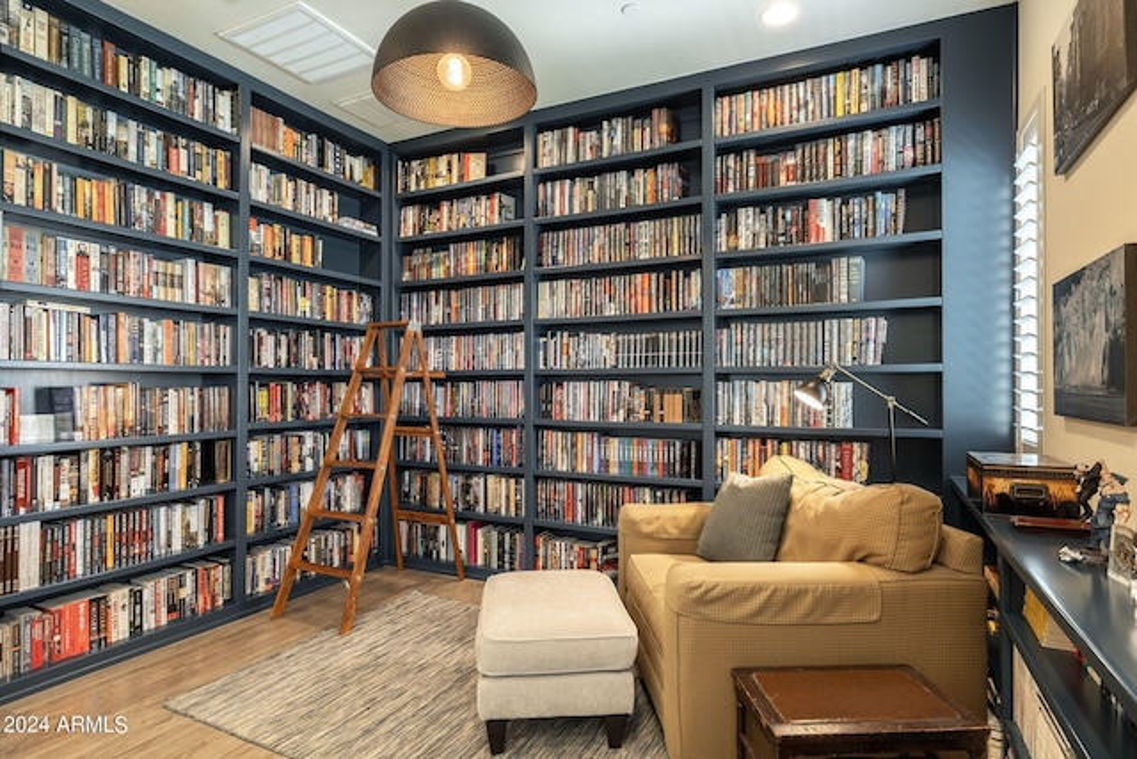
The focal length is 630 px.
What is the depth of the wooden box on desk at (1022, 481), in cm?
187.7
